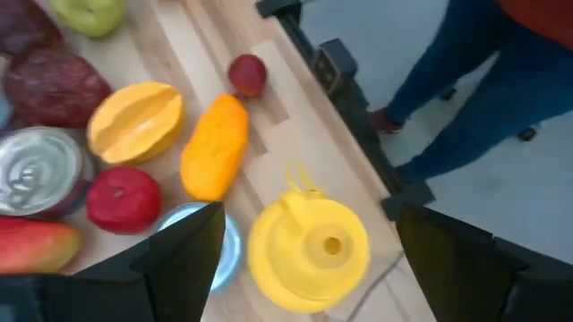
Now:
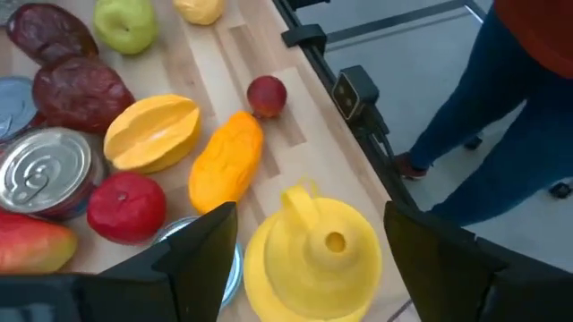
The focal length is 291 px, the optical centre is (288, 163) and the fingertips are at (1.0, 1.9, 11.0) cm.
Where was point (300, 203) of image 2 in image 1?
[295, 206]
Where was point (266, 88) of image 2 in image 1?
[247, 68]
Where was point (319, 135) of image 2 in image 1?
[302, 110]
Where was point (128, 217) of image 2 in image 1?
[128, 212]
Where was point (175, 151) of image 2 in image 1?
[163, 140]
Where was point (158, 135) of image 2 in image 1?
[143, 126]
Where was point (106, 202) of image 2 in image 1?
[105, 199]
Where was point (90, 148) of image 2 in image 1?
[76, 146]
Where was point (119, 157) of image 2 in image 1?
[107, 152]
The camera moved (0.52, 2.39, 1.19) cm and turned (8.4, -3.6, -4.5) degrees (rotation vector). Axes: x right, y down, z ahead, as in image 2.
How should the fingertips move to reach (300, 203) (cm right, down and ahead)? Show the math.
Same point in image 1: (295, 206)
Lens distortion: small
With the camera's turn undone = (295, 206) rotated by (-8.4, 3.6, 4.5) degrees = (309, 252)
Disparity in y = 252 - 203 = 49 px
Pixels from centre = 252 - 163 = 89 px
Depth = (focal length * move down - pixels from centre * move ahead) / disparity = (291 * 2.39 - 89 * 1.19) / 49 = (695.49 - 105.91) / 49 = 589.58 / 49 = 12.0 cm
Right of the camera = (x - centre x) * depth / focal length = (300 - 288) * 12.0 / 291 = 0.5 cm
Down from the camera = (y - centre y) * depth / focal length = (203 - 163) * 12.0 / 291 = 1.6 cm
Offset = (right, down, depth) - fingertips = (0.5, 1.6, 12.0) - (1.0, 1.9, 11.0) = (-0.5, -0.3, 1.0) cm
Would the fingertips close on that exact spot? maybe
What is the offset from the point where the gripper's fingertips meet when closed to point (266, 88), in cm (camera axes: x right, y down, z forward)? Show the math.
Same point in image 1: (247, 68)
Lens distortion: small
With the camera's turn undone = (247, 68) rotated by (-8.4, 3.6, 4.5) degrees = (272, 112)
Disparity in y = 112 - 88 = 24 px
Pixels from centre = 112 - 163 = -51 px
Depth = (focal length * move down - pixels from centre * move ahead) / disparity = (291 * 2.39 - (-51) * 1.19) / 24 = (695.49 - (-60.69)) / 24 = 756.18 / 24 = 31.5 cm
Right of the camera = (x - centre x) * depth / focal length = (266 - 288) * 31.5 / 291 = -2.4 cm
Down from the camera = (y - centre y) * depth / focal length = (88 - 163) * 31.5 / 291 = -8.1 cm
Offset = (right, down, depth) - fingertips = (-2.4, -8.1, 31.5) - (1.0, 1.9, 11.0) = (-3.4, -10.0, 20.5) cm
Would the fingertips close on that exact spot? no
